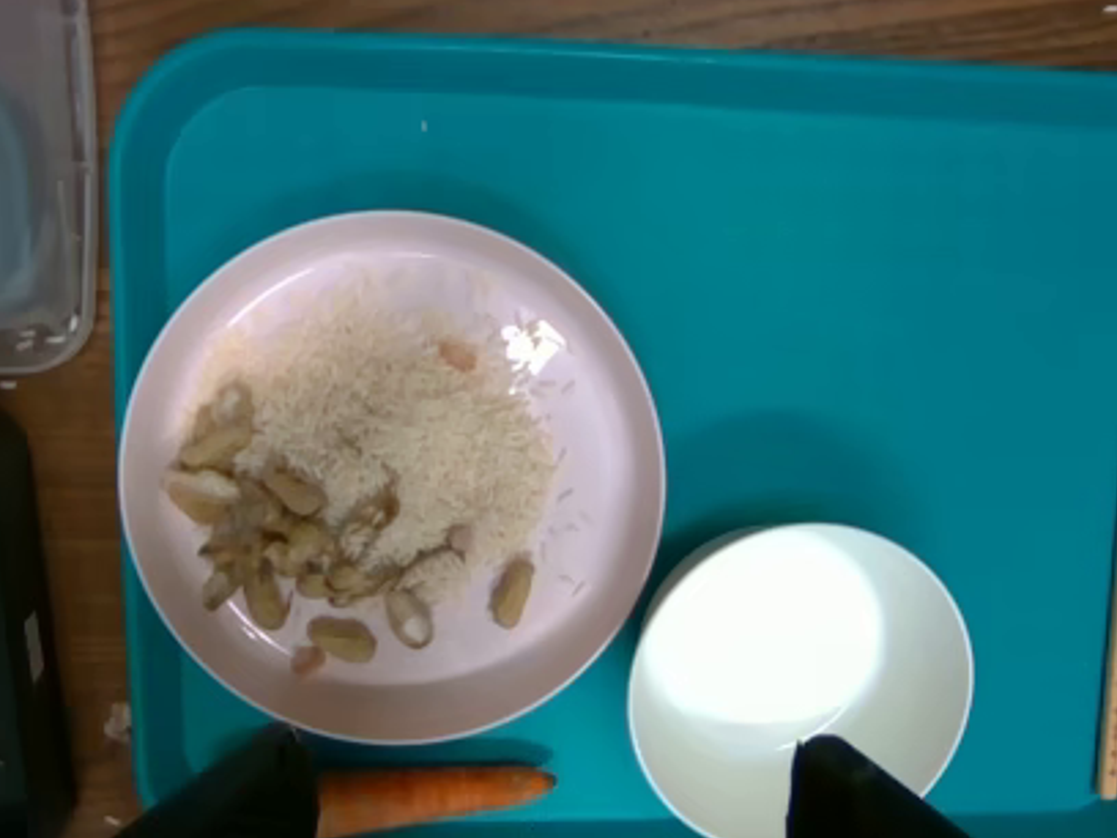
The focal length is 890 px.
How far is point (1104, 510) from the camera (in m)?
0.35
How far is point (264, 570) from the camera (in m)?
0.32
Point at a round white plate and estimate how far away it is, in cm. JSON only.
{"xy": [422, 261], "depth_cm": 30.8}
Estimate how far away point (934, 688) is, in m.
0.31
